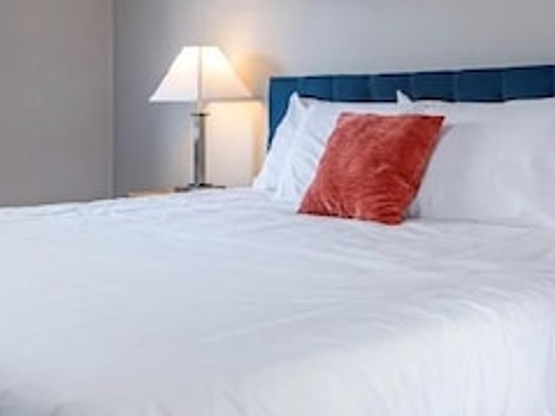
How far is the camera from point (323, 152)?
286cm

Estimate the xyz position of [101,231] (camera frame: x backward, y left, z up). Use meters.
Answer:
(-2.25, 0.49, -0.06)

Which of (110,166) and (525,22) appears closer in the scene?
(525,22)

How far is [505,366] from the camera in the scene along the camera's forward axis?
1.27m

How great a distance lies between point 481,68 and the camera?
10.1ft

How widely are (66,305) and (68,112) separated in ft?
12.4

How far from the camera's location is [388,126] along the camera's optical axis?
2.65 meters

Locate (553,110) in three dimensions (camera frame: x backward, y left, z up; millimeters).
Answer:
(-2432, -911, 321)

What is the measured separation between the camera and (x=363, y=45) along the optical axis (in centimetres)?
356

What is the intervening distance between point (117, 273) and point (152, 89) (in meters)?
3.36

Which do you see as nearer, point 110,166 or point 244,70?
point 244,70

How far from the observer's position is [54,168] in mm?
4870

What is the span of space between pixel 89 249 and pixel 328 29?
217 cm

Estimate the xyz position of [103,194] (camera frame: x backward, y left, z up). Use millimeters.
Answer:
(-5130, 1117, 102)

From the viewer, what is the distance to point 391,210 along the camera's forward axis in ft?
8.06

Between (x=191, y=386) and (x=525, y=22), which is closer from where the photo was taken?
(x=191, y=386)

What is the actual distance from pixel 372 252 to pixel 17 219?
46.1 inches

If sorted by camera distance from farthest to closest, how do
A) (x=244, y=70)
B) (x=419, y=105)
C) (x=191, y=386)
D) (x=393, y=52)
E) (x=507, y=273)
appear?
1. (x=244, y=70)
2. (x=393, y=52)
3. (x=419, y=105)
4. (x=507, y=273)
5. (x=191, y=386)

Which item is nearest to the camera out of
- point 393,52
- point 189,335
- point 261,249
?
point 189,335

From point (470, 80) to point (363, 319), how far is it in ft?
6.63

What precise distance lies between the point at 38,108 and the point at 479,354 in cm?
403

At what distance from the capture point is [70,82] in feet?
16.0

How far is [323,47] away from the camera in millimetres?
3745
